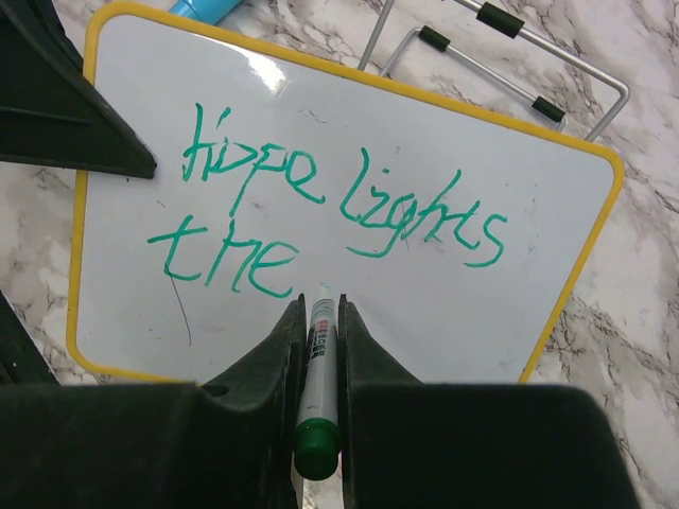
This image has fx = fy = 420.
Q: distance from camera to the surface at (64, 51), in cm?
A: 20.0 cm
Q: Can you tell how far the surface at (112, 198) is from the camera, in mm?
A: 219 mm
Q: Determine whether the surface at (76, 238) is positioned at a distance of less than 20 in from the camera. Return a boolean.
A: true
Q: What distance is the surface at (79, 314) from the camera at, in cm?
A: 24.0 cm
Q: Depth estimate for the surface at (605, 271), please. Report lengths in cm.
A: 33.2 cm
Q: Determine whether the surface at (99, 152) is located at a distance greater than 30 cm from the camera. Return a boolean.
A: false
